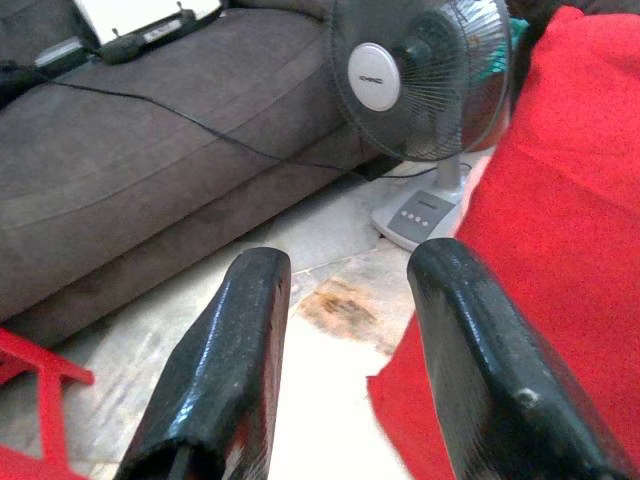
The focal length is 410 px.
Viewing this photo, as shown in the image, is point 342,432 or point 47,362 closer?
point 342,432

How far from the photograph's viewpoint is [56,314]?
2.604 ft

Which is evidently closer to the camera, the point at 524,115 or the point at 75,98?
the point at 524,115

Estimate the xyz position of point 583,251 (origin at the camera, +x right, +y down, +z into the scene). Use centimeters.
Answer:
(21.4, 0.9, 33.5)

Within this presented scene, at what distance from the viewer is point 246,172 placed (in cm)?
82.1

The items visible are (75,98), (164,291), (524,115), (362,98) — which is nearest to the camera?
(524,115)

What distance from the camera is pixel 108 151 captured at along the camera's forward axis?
693 mm

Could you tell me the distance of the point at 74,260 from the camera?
0.728m

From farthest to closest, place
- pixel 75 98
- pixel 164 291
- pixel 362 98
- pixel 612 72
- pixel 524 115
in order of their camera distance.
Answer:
1. pixel 164 291
2. pixel 75 98
3. pixel 362 98
4. pixel 524 115
5. pixel 612 72

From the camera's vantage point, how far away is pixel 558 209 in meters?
0.353

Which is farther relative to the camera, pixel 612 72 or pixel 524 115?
pixel 524 115

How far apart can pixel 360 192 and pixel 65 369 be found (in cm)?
76.5

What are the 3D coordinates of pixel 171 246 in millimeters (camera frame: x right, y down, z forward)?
(-315, 12, 847)

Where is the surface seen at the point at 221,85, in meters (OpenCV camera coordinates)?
(-0.185, -0.282, 0.742)

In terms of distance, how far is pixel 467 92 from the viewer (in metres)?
0.583

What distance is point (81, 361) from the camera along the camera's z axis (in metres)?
0.888

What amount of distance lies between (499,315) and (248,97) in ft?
2.484

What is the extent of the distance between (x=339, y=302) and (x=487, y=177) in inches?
19.59

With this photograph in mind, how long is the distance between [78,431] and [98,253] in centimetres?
34.7

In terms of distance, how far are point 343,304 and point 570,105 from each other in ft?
1.896

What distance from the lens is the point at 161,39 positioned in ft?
2.682

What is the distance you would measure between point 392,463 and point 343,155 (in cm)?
64.0

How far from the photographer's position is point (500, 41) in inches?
20.38
